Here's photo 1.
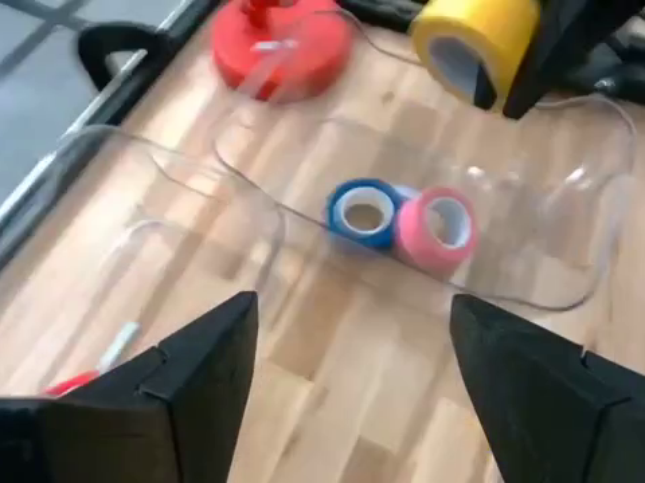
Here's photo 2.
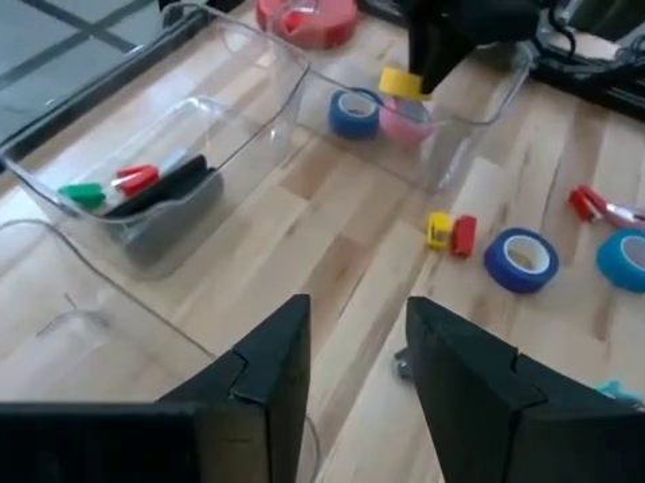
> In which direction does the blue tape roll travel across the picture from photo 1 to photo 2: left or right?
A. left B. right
B
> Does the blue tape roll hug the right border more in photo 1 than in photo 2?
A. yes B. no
B
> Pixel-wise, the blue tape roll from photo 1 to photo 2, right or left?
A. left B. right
B
